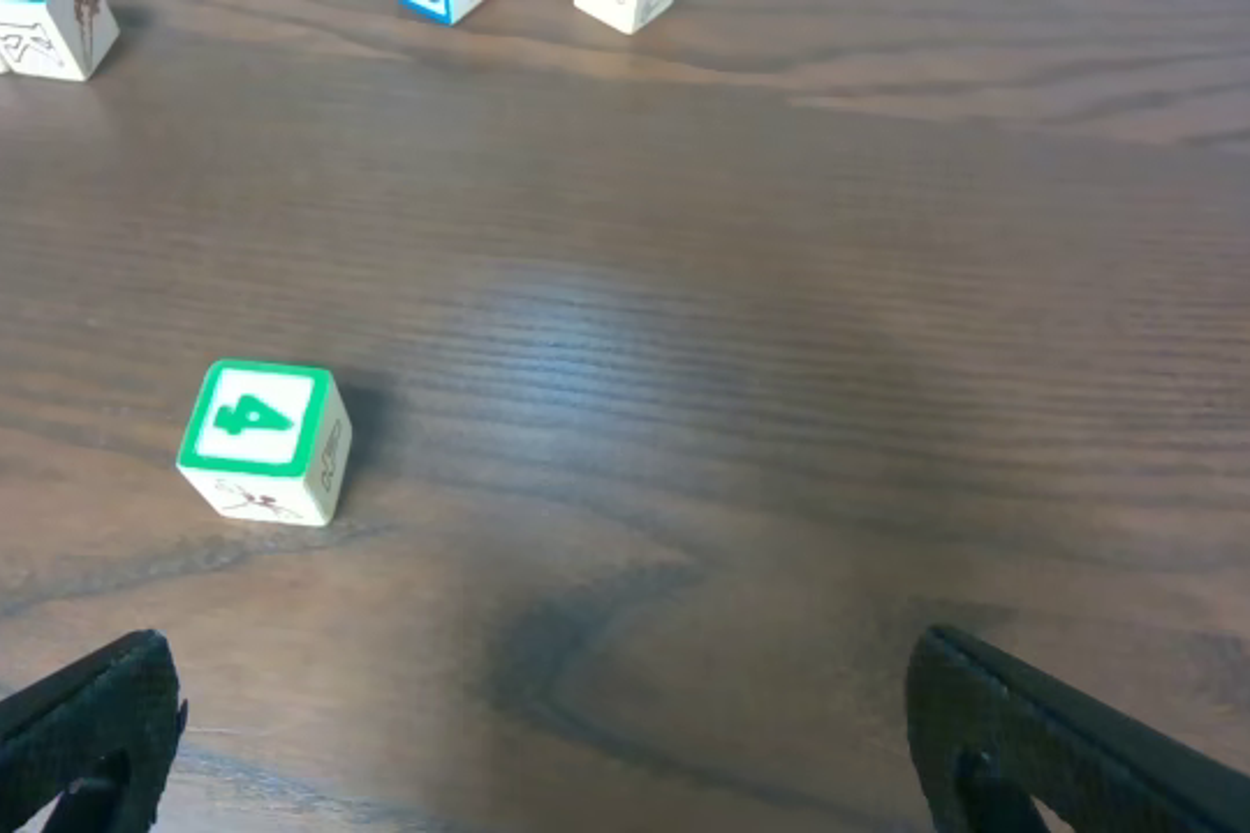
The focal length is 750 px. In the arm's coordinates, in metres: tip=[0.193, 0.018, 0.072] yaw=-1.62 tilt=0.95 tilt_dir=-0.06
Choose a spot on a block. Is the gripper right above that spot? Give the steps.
Block: pixel (267, 443)
Spot straight below the gripper: (522, 756)
Error right in the image ≈ -0.060 m
Error up in the image ≈ 0.061 m
Image right, in the arm's axes = (cos(yaw), sin(yaw)) = (cos(-1.62), sin(-1.62)) = (-0.049, -0.999)
Image up, in the arm's axes = (-sin(yaw), cos(yaw)) = (0.999, -0.049)
Move = error right × image right + error up × image up = -0.060 × (-0.049, -0.999) + 0.061 × (0.999, -0.049) = (0.064, 0.057) m
Goal = tip + move = (0.193, 0.018) + (0.064, 0.057) = (0.257, 0.075) m
Length of the move = √(0.064² + 0.057²) = 0.086 m
Lined up (within 0.02 m)? 0.086 ≥ 0.02, so no
